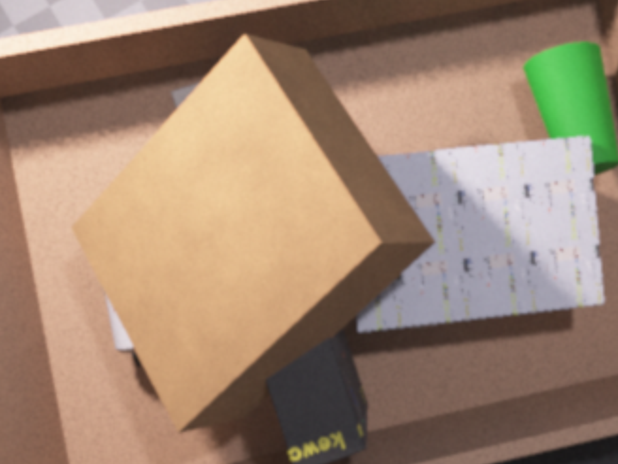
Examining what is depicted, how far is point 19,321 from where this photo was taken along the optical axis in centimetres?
93.4

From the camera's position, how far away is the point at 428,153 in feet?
2.752

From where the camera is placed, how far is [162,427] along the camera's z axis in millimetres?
986

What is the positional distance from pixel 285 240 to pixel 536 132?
1.154 ft

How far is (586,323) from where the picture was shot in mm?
959

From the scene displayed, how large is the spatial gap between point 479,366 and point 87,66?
449 mm

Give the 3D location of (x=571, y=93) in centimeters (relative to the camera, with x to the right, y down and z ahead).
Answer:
(23.0, -12.1, 86.2)

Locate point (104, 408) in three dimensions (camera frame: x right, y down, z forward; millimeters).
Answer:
(-183, 160, 989)

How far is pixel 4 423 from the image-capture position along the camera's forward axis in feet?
2.822

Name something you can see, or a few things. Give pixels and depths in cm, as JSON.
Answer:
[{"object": "cup", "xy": [575, 99], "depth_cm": 86.1}, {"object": "box", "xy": [247, 232], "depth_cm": 73.8}]

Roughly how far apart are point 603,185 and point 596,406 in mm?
226

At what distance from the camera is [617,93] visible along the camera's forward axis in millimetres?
955

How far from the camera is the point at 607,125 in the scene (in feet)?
2.830

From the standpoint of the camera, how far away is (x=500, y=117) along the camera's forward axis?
3.157ft
